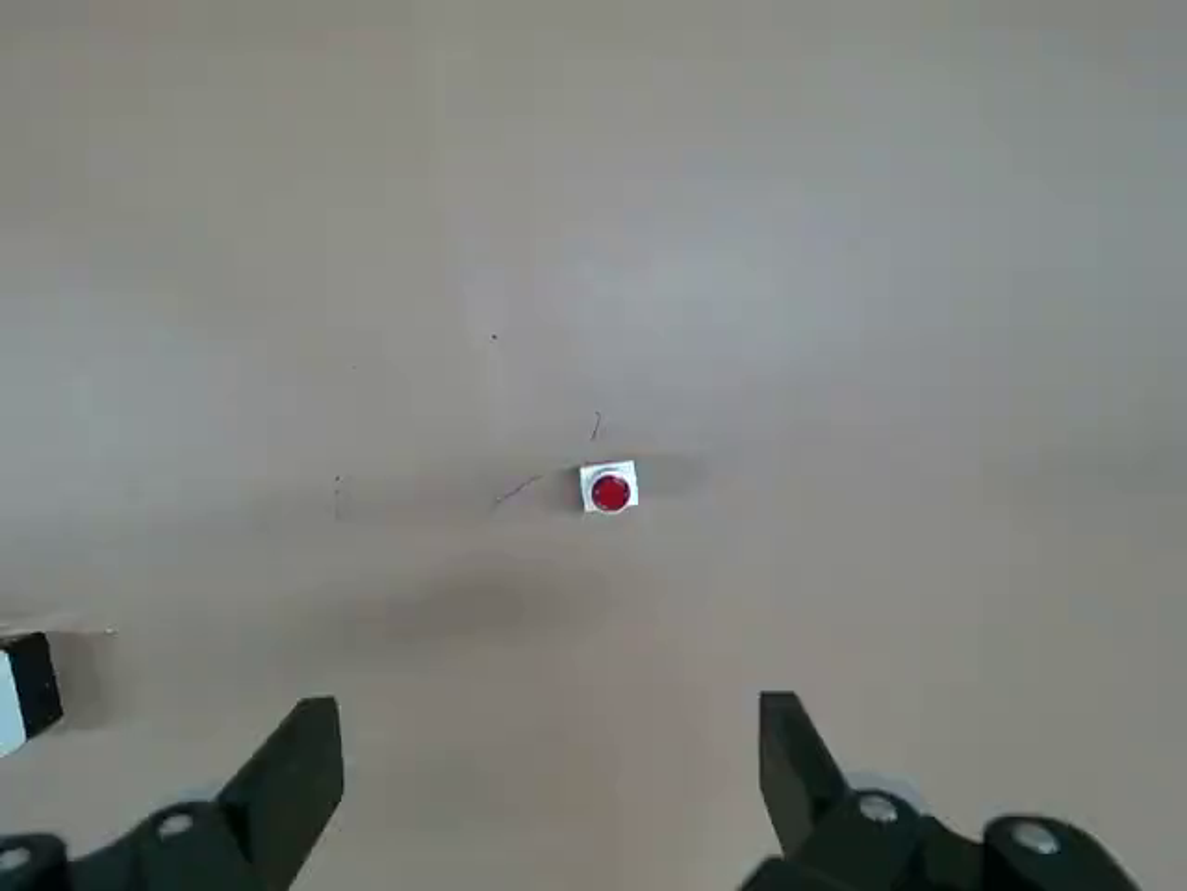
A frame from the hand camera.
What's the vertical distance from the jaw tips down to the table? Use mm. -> 378 mm
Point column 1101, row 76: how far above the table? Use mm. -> 0 mm
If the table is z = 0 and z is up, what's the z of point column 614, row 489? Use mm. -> 74 mm
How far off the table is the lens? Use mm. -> 528 mm
